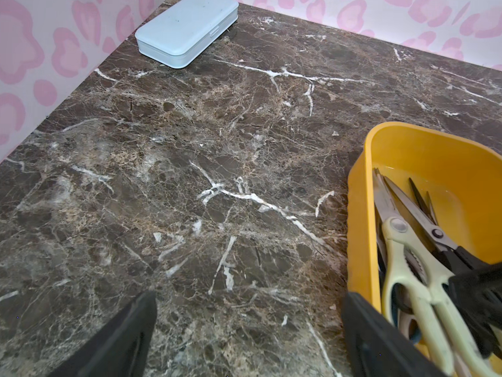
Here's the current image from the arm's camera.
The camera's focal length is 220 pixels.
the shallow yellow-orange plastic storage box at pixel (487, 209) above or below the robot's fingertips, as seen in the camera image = above
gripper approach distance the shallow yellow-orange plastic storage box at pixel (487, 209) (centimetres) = 13.8
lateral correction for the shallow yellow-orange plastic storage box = right
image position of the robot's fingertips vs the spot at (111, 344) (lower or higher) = higher
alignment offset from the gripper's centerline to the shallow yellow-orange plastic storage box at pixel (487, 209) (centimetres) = right by 26.1, then down by 5.0
